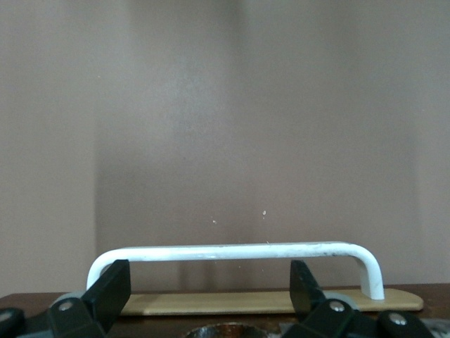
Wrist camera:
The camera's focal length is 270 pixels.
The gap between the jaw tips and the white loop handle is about 3.9 in.
